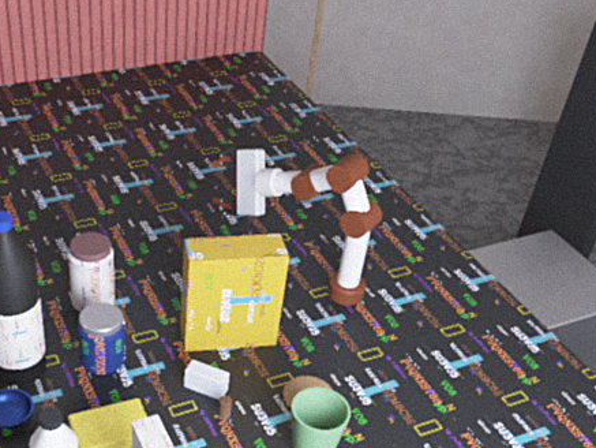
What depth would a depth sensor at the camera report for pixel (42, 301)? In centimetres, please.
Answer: 151 cm
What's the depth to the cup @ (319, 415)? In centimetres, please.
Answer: 131 cm
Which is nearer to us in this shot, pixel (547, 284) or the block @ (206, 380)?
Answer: The block @ (206, 380)
